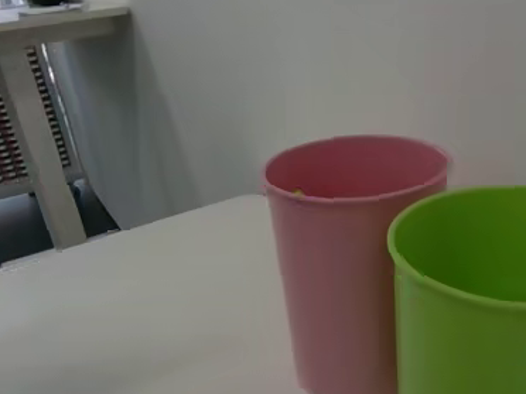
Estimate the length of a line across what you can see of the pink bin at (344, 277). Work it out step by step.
Physical span ≈ 25.9 cm
Opposite edges: (307, 391), (364, 136)
Span in the image = √((364 - 307)² + (391 - 136)²) = 261 px
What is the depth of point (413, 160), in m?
0.52
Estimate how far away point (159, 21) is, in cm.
125.0
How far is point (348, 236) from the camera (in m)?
0.43
